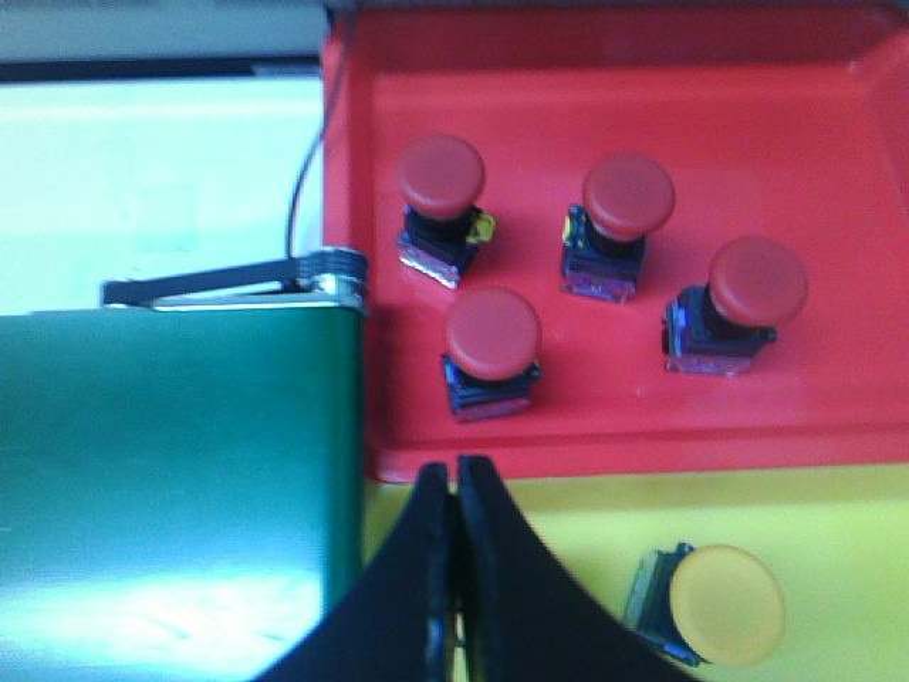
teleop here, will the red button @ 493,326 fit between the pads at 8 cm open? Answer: Yep
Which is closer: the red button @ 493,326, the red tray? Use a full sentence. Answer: Weighing the red button @ 493,326 against the red tray for camera distance, the nearer is the red button.
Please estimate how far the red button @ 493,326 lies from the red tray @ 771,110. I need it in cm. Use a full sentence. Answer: The red button @ 493,326 and the red tray @ 771,110 sit about 24.7 cm from each other.
